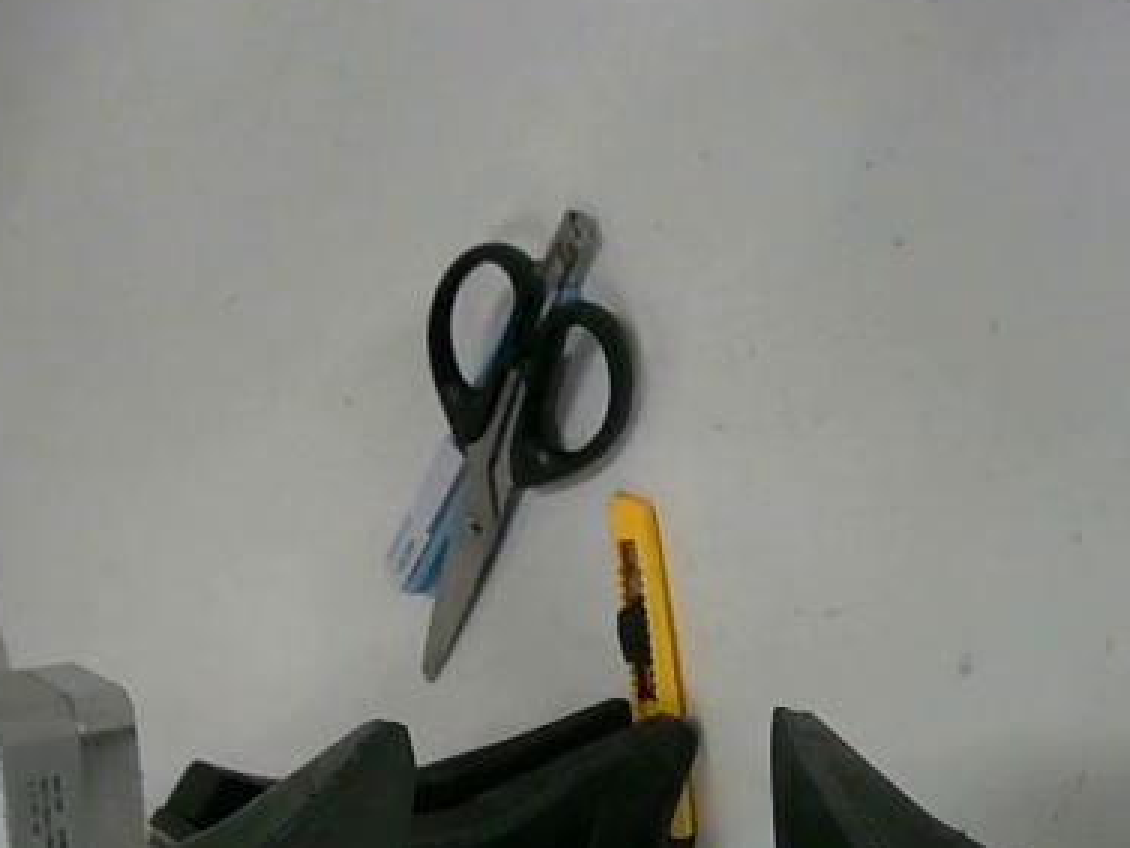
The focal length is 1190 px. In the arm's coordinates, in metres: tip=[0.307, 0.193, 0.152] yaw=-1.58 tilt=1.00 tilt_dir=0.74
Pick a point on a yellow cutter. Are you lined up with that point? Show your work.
Yellow cutter: at (648, 645)
Where the gripper would land if it went straight down: (1072, 588)
Gap right in the picture ≈ -0.113 m
Gap up in the picture ≈ -0.031 m
Picture right, in the arm's axes = (cos(yaw), sin(yaw)) = (cos(-1.58), sin(-1.58)) = (-0.009, -1.000)
Picture up, in the arm's axes = (-sin(yaw), cos(yaw)) = (1.000, -0.009)
Move = gap right × picture right + gap up × picture up = -0.113 × (-0.009, -1.000) + (-0.031) × (1.000, -0.009) = (-0.030, 0.113) m
Goal = tip + move = (0.307, 0.193) + (-0.030, 0.113) = (0.277, 0.306) m
Length of the move = √((-0.030)² + 0.113²) = 0.117 m
Lined up (within 0.02 m)? 0.117 ≥ 0.02, so no
